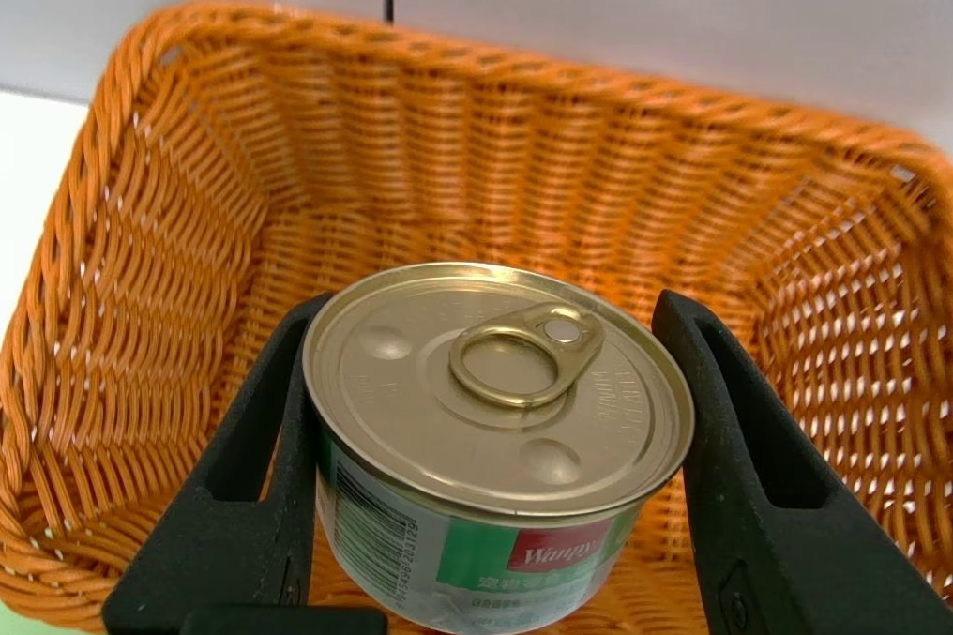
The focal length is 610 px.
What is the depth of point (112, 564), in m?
0.17
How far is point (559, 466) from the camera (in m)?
0.09
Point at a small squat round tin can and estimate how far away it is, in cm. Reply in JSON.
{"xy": [502, 400], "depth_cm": 9.2}
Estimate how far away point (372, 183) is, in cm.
25.8
